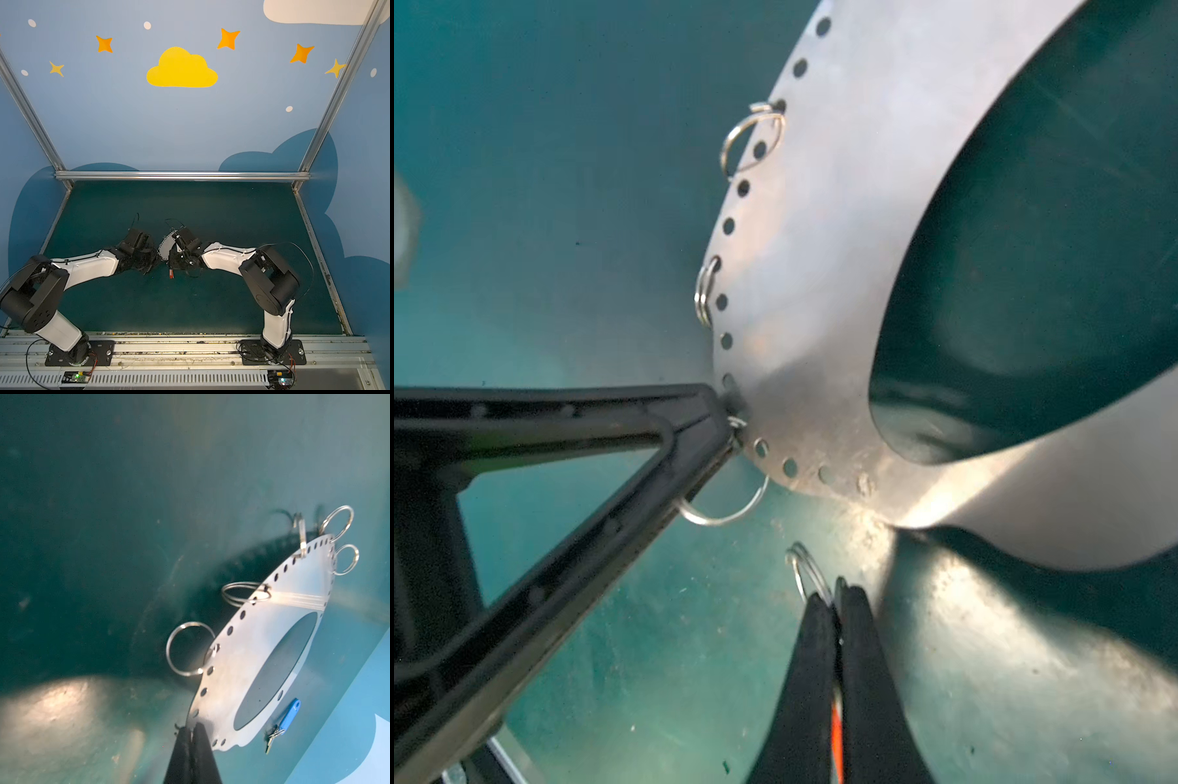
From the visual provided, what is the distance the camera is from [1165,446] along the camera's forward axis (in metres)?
0.078

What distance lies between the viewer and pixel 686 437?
0.107m

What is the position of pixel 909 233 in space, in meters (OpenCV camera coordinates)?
(0.027, -0.033, 0.093)

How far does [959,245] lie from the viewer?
96mm

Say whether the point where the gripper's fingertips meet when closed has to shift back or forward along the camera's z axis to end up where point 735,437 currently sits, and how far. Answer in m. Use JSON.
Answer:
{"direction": "forward", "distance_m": 0.019}

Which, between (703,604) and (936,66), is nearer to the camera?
(936,66)

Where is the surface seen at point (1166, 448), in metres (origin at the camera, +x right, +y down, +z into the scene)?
(0.073, 0.010, 0.078)

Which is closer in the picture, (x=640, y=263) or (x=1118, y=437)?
(x=1118, y=437)

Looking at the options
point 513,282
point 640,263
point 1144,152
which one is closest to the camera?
point 1144,152

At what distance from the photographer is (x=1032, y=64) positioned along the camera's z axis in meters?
0.081

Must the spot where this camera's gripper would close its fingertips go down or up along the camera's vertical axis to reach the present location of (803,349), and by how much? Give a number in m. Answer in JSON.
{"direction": "up", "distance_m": 0.053}

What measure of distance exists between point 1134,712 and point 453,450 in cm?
14.9

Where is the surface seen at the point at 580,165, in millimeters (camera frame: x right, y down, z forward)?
(-80, -84, 176)

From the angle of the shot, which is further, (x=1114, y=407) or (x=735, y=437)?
(x=735, y=437)

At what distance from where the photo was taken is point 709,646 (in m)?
0.172

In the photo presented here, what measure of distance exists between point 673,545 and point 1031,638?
12.4 centimetres

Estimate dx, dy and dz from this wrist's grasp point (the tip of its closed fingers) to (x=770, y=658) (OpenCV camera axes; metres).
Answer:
(-0.013, 0.039, 0.056)

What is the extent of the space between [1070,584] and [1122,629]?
12 millimetres

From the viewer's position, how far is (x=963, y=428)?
10.2 cm

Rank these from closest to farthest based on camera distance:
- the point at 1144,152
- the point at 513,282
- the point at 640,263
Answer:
1. the point at 1144,152
2. the point at 640,263
3. the point at 513,282

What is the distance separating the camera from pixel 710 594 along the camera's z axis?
0.548 feet

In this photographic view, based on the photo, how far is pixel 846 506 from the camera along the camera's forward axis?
0.126m

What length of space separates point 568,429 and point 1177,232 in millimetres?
127

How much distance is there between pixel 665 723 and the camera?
0.197 meters

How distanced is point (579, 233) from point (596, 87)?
1.99 inches

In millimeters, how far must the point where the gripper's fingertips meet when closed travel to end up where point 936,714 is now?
52
